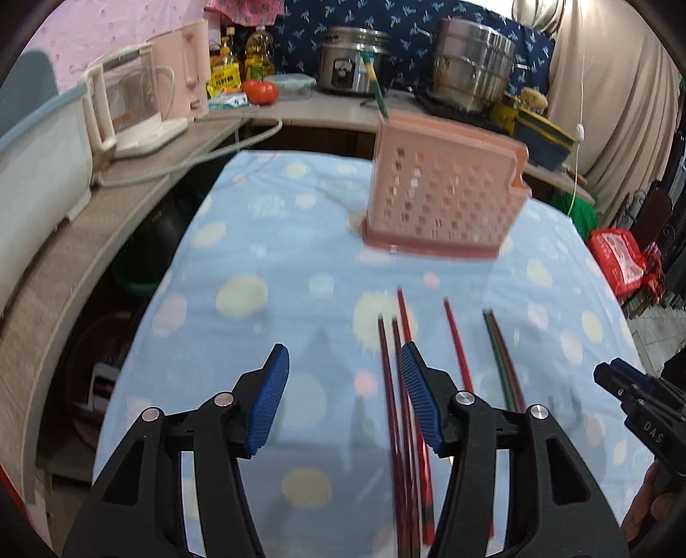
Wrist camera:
Point to the counter, then give the depth in cm. (326, 110), 60.0 cm
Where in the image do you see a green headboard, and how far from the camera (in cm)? I don't see the green headboard anywhere in the frame.
In this picture, how far from the camera is the spot at (405, 283)? (in cm) 27.2 cm.
What's the distance to the spot at (426, 140) from the camera position? (in cm) Its depth is about 20.2 cm.
Relative to the camera, is the rice cooker farther off than the spot at (330, 481)? Yes or no? Yes
How far is the green chopstick at (374, 86) from me, looking through this camera? (in cm) The camera is 21.8 cm from the green chopstick at (374, 86).
